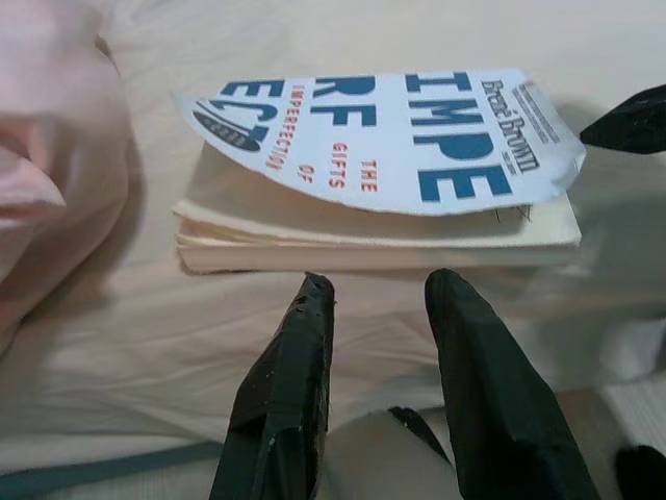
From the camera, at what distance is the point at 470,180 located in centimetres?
21.0

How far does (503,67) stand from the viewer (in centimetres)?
27.8

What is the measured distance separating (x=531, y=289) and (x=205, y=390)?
0.203 meters

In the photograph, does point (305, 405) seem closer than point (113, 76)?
Yes

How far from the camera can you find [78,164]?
15.8 cm

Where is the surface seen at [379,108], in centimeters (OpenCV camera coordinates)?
(2.5, -8.9, 26.0)

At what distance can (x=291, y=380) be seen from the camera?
6.7 centimetres

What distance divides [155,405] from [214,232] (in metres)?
0.127

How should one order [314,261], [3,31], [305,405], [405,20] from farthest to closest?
[405,20] > [314,261] > [3,31] > [305,405]

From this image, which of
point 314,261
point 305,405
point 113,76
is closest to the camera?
point 305,405

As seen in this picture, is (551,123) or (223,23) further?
(223,23)

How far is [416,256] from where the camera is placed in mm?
224

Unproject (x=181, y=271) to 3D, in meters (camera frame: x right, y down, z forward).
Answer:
(-0.083, 0.010, 0.226)

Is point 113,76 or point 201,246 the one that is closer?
point 113,76

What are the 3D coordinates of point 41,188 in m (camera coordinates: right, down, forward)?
(-0.100, -0.022, 0.141)

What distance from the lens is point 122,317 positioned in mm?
225

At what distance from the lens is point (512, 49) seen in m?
0.286

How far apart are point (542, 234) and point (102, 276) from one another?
0.235 metres

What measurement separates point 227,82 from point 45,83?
165mm

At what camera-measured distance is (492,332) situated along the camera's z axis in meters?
0.077

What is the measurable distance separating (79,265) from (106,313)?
32mm

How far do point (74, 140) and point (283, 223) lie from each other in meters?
0.104

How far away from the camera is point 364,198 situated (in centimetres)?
20.4
